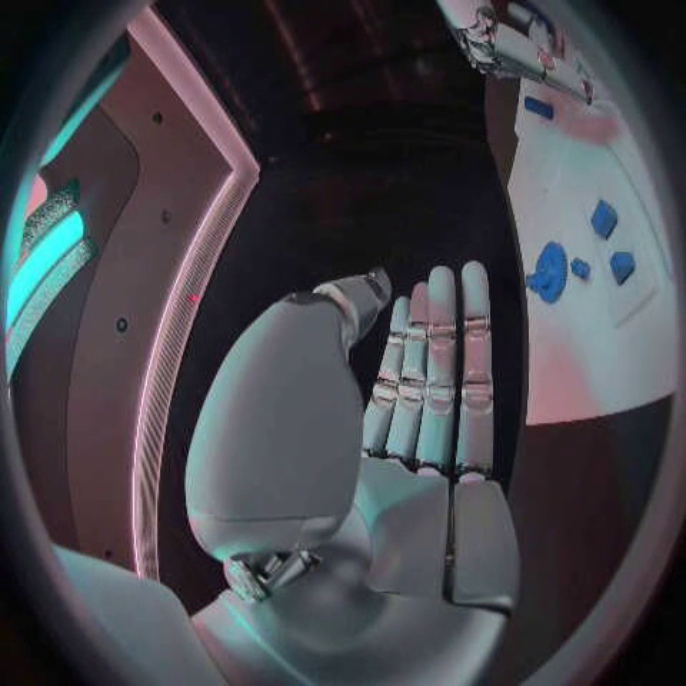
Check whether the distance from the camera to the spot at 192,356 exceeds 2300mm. No
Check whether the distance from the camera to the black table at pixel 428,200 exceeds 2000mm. No
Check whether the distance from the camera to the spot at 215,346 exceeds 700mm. Yes
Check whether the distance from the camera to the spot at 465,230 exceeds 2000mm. No
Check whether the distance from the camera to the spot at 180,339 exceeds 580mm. Yes
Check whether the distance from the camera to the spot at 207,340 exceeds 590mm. Yes
